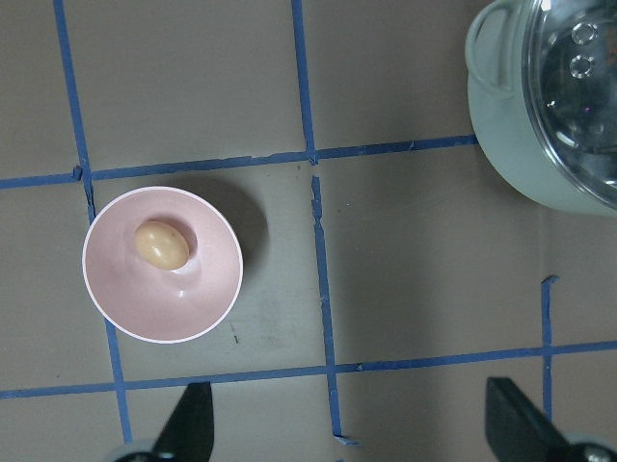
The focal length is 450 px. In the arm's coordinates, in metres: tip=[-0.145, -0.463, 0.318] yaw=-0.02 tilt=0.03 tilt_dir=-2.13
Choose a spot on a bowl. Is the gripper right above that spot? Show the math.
Bowl: pixel (193, 307)
Spot straight below the gripper: (328, 245)
Gap right in the picture ≈ -0.142 m
Gap up in the picture ≈ -0.062 m
Picture right, in the arm's axes = (cos(yaw), sin(yaw)) = (cos(-0.02), sin(-0.02)) = (1.000, -0.020)
Picture up, in the arm's axes = (-sin(yaw), cos(yaw)) = (0.020, 1.000)
Move = gap right · picture right + gap up · picture up = -0.142 · (1.000, -0.020) + (-0.062) · (0.020, 1.000) = (-0.143, -0.059) m
Goal = tip + move = (-0.145, -0.463) + (-0.143, -0.059) = (-0.288, -0.522) m
Distance to move = √((-0.143)² + (-0.059)²) = 0.155 m
Lined up (within 0.02 m)? 0.155 ≥ 0.02, so no
